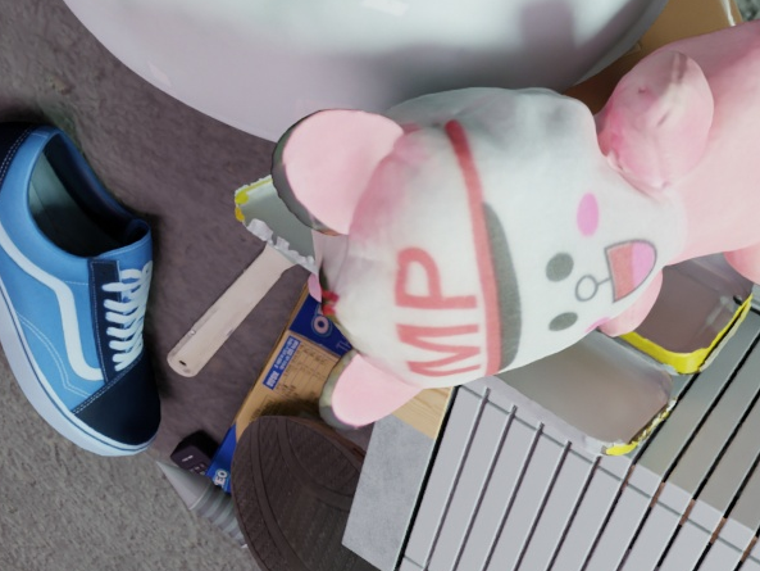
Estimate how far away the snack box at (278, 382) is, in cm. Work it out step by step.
Endpoints: (328, 319), (229, 492)
Real span ≈ 12.5 cm
Apparent span = √((328 - 229)² + (492 - 319)²) = 199 px
Focal length ≈ 1180 px
Depth = focal length × real span / apparent span = 1180 × 12.5 / 199 = 74.1 cm
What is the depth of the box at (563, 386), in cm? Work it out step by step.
Endpoints: (233, 214), (749, 308)
Real span ≈ 23.0 cm
Apparent span = √((749 - 233)² + (308 - 214)²) = 524 px
Depth = focal length × real span / apparent span = 1180 × 23.0 / 524 = 51.8 cm
